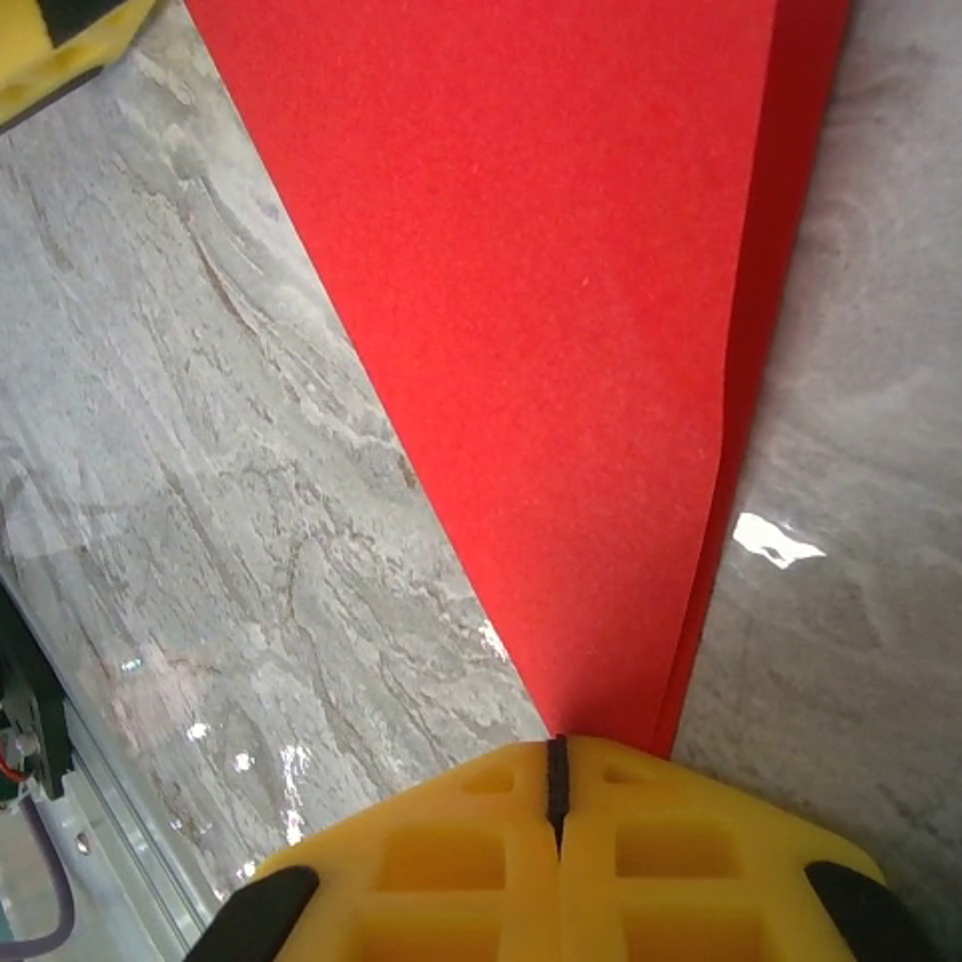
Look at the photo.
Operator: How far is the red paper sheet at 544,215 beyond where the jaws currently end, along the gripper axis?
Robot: 0.3 in
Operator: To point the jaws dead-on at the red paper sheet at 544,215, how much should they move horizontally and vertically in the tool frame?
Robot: 0.1 in to the left, 2.5 in up
